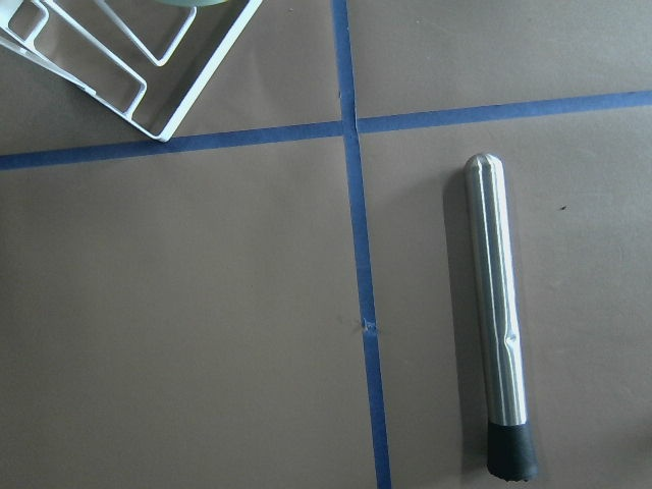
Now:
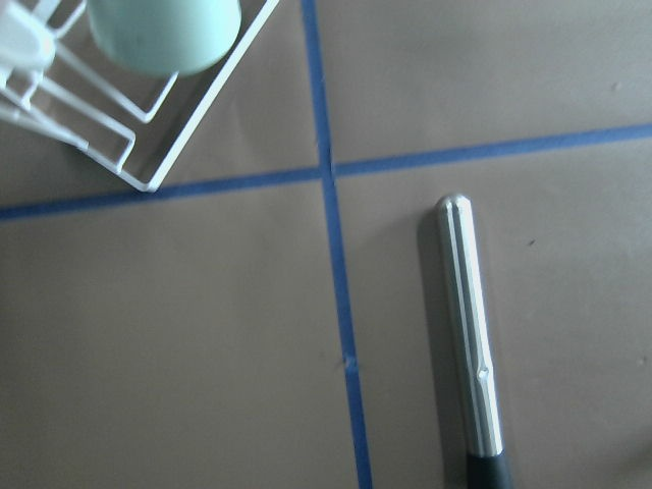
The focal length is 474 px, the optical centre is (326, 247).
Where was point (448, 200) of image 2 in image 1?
[479, 159]
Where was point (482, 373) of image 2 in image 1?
[509, 340]
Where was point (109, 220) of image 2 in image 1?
[118, 172]
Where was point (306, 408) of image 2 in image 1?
[322, 374]
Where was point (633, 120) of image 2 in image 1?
out of view
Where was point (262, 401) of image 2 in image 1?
[276, 367]
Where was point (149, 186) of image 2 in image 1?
[160, 137]
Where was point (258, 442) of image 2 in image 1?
[271, 409]
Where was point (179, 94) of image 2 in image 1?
[195, 38]
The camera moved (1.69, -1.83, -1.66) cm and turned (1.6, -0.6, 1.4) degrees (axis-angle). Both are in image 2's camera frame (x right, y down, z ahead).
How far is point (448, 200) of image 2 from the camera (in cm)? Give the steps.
Match in image 1: (479, 159)
Lens distortion: small
With the camera's turn undone = (479, 159) rotated by (-1.6, 0.6, -1.4) degrees = (482, 169)
Parallax in x = 482 - 448 = 34 px
Pixels from centre = 482 - 326 = 156 px
Depth = (focal length * move right - pixels from centre * move ahead) / parallax = (474 * 1.69 - 156 * (-1.66)) / 34 = (801.06 - (-258.96)) / 34 = 1060.02 / 34 = 31.2 cm
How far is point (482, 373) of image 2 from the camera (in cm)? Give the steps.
Match in image 1: (509, 340)
Lens distortion: small
With the camera's turn undone = (509, 340) rotated by (-1.6, 0.6, -1.4) degrees = (518, 350)
Parallax in x = 518 - 482 = 36 px
Pixels from centre = 518 - 326 = 192 px
Depth = (focal length * move right - pixels from centre * move ahead) / parallax = (474 * 1.69 - 192 * (-1.66)) / 36 = (801.06 - (-318.72)) / 36 = 1119.78 / 36 = 31.1 cm
